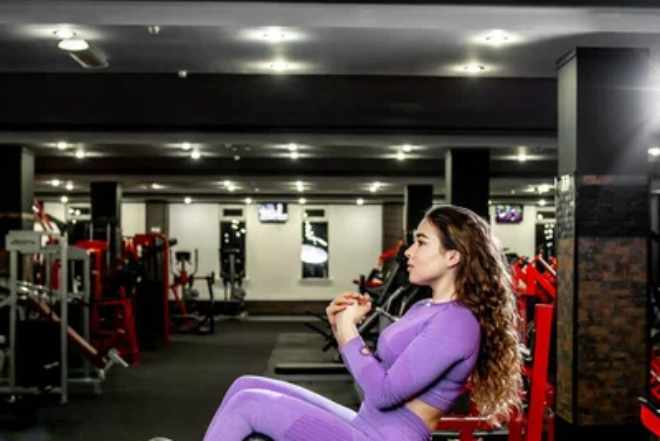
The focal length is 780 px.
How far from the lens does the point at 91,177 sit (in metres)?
13.7

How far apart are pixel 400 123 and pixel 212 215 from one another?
12.8 metres

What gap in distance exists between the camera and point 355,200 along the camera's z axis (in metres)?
19.6

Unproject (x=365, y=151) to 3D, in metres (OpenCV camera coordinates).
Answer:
(0.53, -1.02, 11.54)

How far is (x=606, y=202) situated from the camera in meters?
5.10

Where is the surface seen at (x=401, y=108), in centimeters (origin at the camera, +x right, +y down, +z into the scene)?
(73, -113, 790)

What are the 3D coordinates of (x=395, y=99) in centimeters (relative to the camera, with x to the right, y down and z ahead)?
(66, -121, 787)

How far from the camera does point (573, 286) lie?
5.05 m

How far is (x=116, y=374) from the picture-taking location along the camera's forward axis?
890 centimetres

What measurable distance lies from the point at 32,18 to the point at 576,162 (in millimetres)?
3576

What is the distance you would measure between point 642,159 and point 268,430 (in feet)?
12.7

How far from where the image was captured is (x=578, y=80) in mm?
5247

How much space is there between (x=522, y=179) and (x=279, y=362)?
5.66 metres

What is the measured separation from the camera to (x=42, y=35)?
18.9 ft

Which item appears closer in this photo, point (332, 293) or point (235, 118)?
point (235, 118)

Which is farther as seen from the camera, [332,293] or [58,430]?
[332,293]

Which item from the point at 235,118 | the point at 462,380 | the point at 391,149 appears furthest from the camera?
the point at 391,149

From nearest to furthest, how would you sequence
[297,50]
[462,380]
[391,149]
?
[462,380] < [297,50] < [391,149]

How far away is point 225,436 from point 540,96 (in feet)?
21.3

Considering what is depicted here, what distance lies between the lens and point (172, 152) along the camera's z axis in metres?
12.0

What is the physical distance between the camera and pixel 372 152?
1169 cm

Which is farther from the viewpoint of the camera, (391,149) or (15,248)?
(391,149)

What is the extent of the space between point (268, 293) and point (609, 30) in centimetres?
1588
